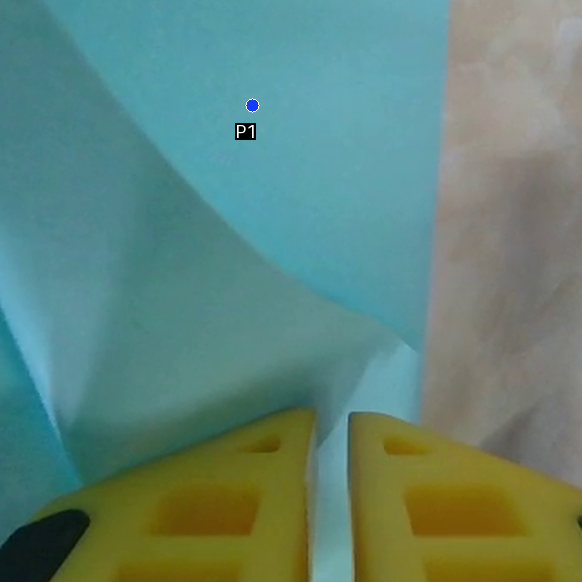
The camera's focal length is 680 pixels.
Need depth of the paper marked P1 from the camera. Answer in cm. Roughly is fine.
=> 8
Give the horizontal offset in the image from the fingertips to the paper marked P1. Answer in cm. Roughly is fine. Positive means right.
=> -1
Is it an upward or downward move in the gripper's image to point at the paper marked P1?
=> up
